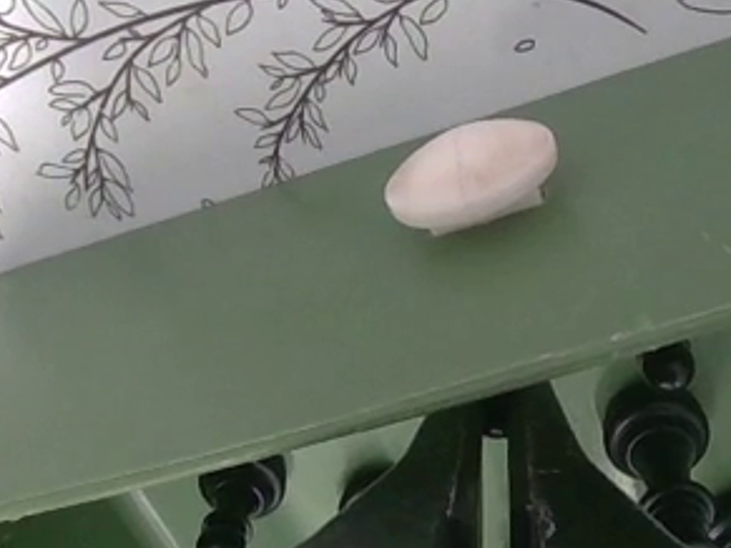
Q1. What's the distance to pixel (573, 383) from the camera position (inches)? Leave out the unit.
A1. 6.7

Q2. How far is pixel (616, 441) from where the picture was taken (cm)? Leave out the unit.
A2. 16.8

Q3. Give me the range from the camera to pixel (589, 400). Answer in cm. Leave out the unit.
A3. 17.2

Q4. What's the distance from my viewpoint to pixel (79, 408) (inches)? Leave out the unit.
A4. 4.6

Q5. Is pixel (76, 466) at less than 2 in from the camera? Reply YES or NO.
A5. NO

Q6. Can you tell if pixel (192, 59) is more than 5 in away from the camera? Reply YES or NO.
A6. YES

